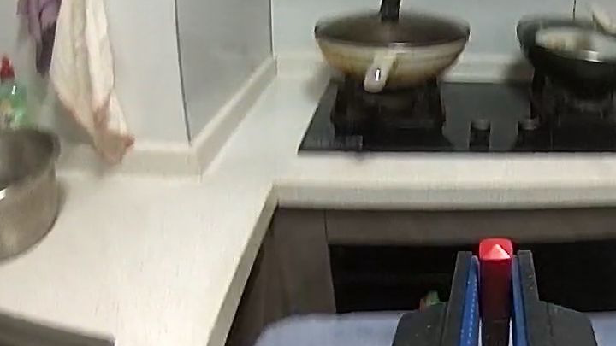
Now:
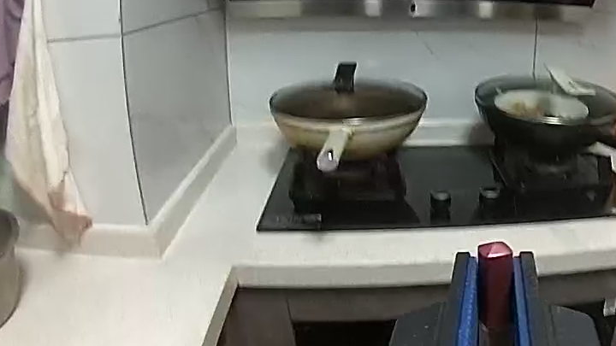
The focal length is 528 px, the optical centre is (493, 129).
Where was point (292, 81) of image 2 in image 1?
[337, 9]
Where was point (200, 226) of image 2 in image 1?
[241, 148]
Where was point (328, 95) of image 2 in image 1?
[374, 23]
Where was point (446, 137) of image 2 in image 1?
[485, 72]
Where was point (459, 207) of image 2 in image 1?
[497, 136]
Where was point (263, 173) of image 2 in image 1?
[304, 99]
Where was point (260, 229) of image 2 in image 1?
[301, 150]
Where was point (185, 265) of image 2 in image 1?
[225, 183]
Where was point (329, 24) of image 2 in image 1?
out of view
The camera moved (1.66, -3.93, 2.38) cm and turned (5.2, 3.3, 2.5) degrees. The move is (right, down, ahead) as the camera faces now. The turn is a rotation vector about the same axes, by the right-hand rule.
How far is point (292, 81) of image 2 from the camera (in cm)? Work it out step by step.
Match in image 1: (337, 9)
Lens distortion: too large to triangulate
Depth ≈ 126.1 cm
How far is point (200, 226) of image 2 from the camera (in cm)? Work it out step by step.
Match in image 1: (241, 148)
Lens distortion: too large to triangulate
Depth ≈ 83.2 cm
